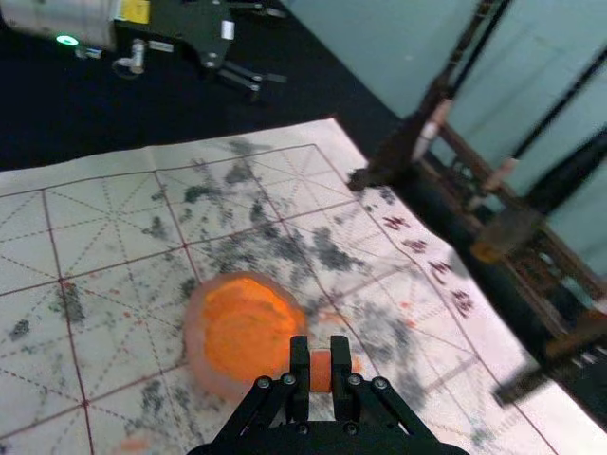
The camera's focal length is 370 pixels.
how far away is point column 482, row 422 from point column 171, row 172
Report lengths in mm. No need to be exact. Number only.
359

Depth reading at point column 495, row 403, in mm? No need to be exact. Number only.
302

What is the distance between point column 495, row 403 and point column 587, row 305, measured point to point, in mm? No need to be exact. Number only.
168

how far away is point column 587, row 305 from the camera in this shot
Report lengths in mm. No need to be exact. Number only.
379

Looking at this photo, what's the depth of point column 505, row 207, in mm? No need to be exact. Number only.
291

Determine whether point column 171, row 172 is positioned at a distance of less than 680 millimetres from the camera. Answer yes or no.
Yes.

